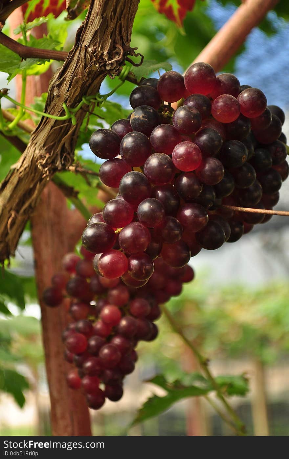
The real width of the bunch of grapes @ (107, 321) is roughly 96 millimeters.
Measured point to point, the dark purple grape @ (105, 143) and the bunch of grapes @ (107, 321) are 178 millimeters apart.
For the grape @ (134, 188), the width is 18 millimeters.
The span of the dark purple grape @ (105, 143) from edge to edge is 18 millimeters.
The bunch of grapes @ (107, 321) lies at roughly 533 millimeters from the camera.
